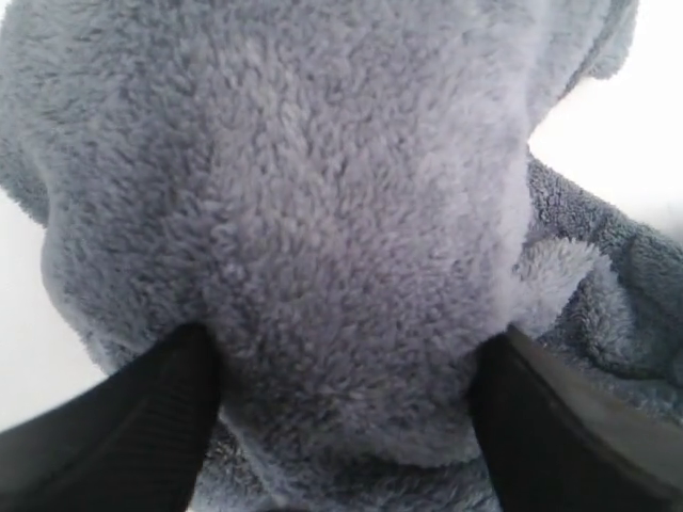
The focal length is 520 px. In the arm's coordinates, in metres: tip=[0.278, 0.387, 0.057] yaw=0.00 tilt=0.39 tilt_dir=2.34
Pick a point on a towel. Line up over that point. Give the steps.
Towel: pixel (306, 178)
Going straight down, the gripper lands at: (347, 382)
Offset right in the picture: about -0.001 m
Offset up in the picture: about 0.046 m
Picture right, in the arm's axes = (cos(yaw), sin(yaw)) = (cos(0.00), sin(0.00)) = (1.000, 0.000)
Picture up, in the arm's axes = (-sin(yaw), cos(yaw)) = (0.000, 1.000)
Move = offset right * picture right + offset up * picture up = -0.001 * (1.000, 0.000) + 0.046 * (0.000, 1.000) = (-0.001, 0.046) m
New position = tip + move = (0.278, 0.387) + (-0.001, 0.046) = (0.277, 0.433) m
Length of the move = sqrt((-0.001)^2 + 0.046^2) = 0.046 m
Lined up before moving (within 0.02 m)? 0.046 >= 0.02, so no
